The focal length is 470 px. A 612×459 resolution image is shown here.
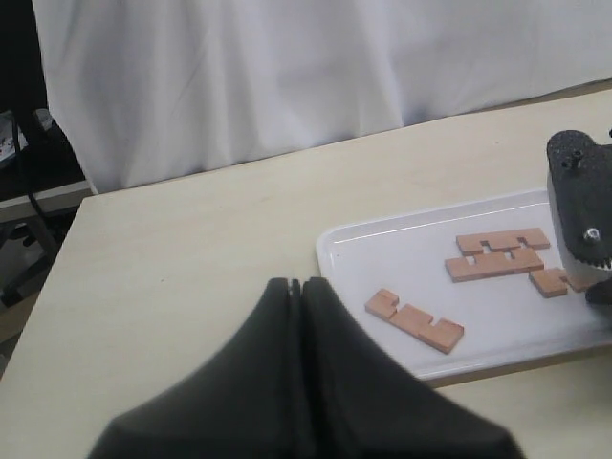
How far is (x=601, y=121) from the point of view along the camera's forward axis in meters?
0.646

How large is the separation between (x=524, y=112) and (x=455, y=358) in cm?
49.9

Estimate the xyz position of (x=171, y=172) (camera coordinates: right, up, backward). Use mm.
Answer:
(-186, 50, -660)

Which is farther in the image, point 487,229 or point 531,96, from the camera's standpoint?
point 531,96

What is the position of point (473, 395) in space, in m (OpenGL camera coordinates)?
(0.109, -0.121, -0.306)

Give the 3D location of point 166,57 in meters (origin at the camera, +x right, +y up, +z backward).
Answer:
(-0.171, 0.187, -0.590)

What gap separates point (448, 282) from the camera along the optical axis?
0.401 metres

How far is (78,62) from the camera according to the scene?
57.8 cm

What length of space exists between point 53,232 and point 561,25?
0.831 meters

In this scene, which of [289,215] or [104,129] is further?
[104,129]

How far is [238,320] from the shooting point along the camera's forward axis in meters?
0.416

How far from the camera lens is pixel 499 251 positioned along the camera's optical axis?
1.402ft

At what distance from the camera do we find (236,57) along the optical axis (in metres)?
0.605

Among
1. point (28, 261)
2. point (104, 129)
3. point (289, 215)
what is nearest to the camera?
point (289, 215)

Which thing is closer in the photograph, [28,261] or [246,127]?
[246,127]

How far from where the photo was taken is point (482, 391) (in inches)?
12.12

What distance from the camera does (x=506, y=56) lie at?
0.694m

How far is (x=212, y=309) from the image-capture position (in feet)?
1.345

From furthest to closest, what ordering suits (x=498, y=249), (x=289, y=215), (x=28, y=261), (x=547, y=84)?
(x=28, y=261)
(x=547, y=84)
(x=289, y=215)
(x=498, y=249)

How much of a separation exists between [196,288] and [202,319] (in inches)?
1.85

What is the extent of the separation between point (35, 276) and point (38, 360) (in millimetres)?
1078

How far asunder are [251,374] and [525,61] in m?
0.751

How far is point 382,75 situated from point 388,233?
0.287 metres
